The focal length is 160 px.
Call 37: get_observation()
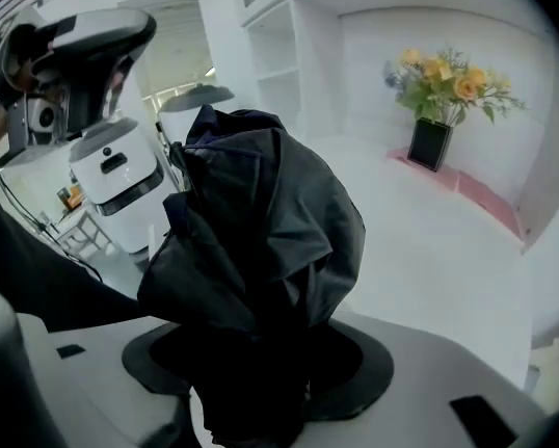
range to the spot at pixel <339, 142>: 50.8 cm.
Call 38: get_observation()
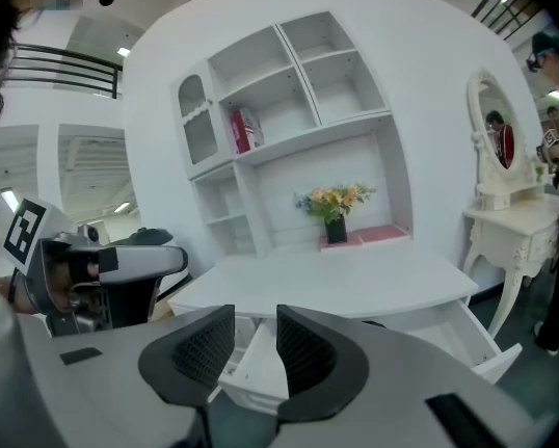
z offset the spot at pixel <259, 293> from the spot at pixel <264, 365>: 14.8 cm.
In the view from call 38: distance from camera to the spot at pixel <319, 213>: 74.9 cm.
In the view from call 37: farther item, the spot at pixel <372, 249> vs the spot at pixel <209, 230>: The spot at pixel <372, 249>.
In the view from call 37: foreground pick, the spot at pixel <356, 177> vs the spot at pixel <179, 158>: The spot at pixel <179, 158>.
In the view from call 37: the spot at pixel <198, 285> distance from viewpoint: 6.4 cm.
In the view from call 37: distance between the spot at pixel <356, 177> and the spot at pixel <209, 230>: 34.0 cm.
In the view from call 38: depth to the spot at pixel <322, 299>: 39.1 cm.
